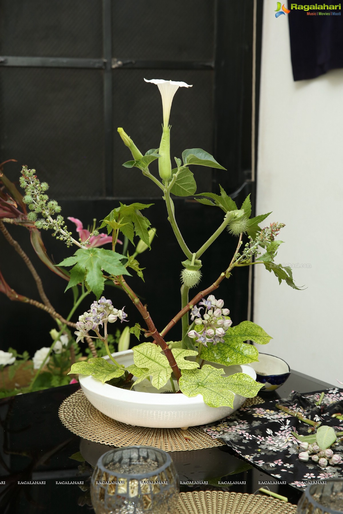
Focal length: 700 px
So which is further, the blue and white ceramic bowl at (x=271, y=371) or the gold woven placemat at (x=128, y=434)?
The blue and white ceramic bowl.
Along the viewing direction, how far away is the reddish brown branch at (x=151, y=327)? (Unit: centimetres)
124.5 cm.
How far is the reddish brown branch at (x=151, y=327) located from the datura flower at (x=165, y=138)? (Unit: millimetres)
338 mm.
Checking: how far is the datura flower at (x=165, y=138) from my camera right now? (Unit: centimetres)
126.0 cm.
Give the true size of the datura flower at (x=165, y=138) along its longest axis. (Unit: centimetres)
17.8 cm.
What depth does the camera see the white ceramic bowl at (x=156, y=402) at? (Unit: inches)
46.3 in.
